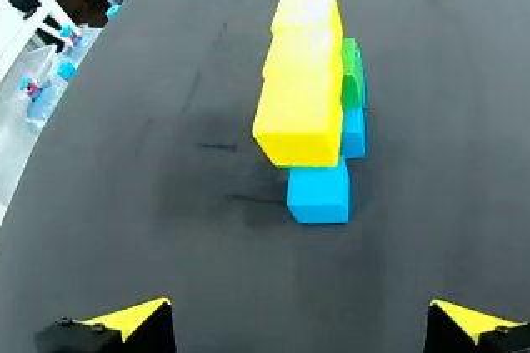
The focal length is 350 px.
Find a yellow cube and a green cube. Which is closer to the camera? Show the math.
Yellow cube: at (299, 112), depth ≈ 14.0 cm
Green cube: at (350, 54), depth ≈ 18.8 cm
Comparison: 14.0 < 18.8
Closer to the camera: yellow cube
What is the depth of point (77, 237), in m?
0.251
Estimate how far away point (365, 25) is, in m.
0.278
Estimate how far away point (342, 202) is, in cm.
18.6
